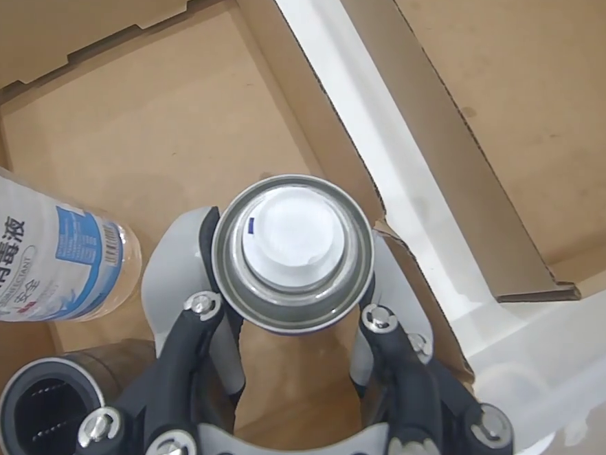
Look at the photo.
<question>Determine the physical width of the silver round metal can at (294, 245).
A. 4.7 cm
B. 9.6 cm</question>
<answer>A</answer>
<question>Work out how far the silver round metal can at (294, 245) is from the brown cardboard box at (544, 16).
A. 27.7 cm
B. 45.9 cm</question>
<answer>A</answer>
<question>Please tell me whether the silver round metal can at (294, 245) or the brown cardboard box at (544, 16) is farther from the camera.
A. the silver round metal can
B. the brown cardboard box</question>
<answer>B</answer>
